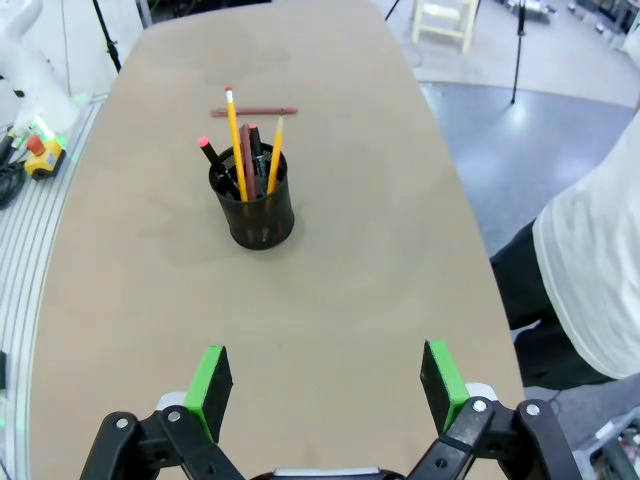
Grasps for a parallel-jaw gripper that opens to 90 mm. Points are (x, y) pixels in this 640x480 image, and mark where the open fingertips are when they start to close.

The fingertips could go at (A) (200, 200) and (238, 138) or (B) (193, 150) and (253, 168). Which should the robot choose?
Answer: B

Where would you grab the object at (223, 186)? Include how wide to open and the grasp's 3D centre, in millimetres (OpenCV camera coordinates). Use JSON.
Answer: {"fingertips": [[205, 176], [288, 154]], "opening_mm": 90, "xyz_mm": [-76, -87, 366]}

